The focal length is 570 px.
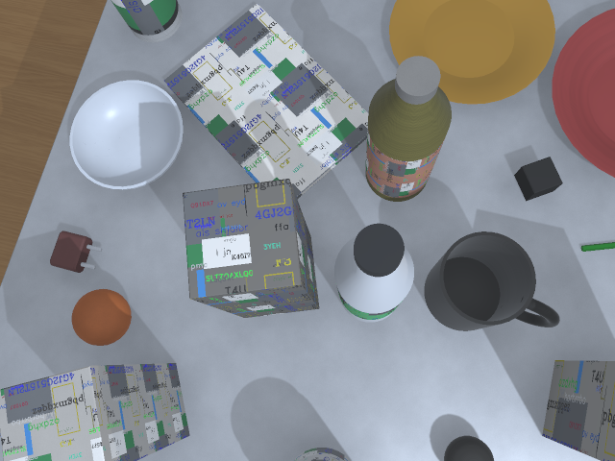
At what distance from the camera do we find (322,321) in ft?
1.831

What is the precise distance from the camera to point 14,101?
1.663m

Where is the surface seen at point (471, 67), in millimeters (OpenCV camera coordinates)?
(173, -172, 599)

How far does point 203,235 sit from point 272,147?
8.88 inches

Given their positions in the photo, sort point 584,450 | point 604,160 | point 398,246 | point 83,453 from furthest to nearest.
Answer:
point 604,160, point 584,450, point 83,453, point 398,246

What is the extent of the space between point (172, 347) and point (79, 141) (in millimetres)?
237

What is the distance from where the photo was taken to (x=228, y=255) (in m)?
0.381

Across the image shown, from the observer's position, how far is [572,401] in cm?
46.8

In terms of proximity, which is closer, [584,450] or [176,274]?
[584,450]

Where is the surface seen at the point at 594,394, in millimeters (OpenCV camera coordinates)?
(218, 124, 430)

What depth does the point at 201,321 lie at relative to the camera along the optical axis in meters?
0.568

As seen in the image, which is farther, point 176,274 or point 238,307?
point 176,274

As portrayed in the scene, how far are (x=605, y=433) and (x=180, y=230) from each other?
0.418 m

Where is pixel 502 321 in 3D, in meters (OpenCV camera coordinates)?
(0.152, 0.071, 0.441)

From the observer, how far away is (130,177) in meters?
0.600

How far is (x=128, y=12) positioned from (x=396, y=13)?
11.06 inches

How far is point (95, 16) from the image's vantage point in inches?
67.03

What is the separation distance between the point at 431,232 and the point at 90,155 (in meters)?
0.366

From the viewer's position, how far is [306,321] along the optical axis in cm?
56.0

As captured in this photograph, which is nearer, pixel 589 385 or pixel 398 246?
pixel 398 246

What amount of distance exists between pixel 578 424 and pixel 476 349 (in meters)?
0.116

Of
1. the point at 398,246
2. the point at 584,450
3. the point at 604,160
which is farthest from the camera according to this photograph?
the point at 604,160

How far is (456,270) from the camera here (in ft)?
1.818
